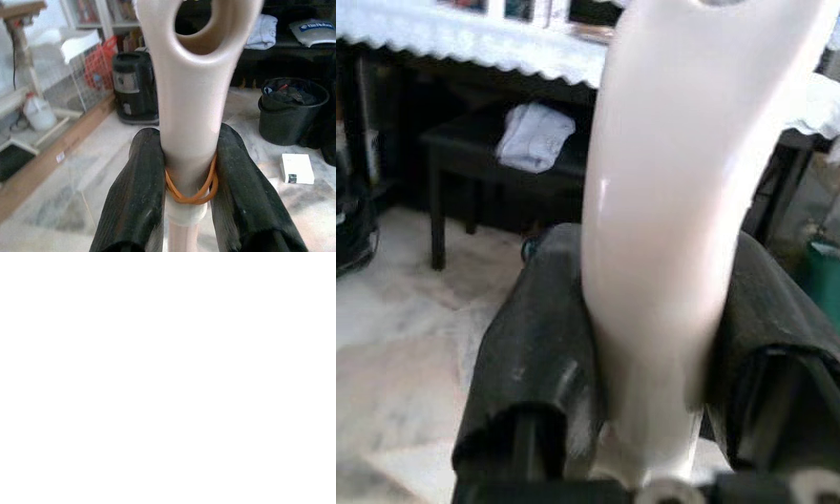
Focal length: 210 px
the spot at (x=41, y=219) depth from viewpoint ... 899 millimeters
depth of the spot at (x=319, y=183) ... 928 millimeters
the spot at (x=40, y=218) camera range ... 901 millimeters
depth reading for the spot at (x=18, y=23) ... 964 millimeters
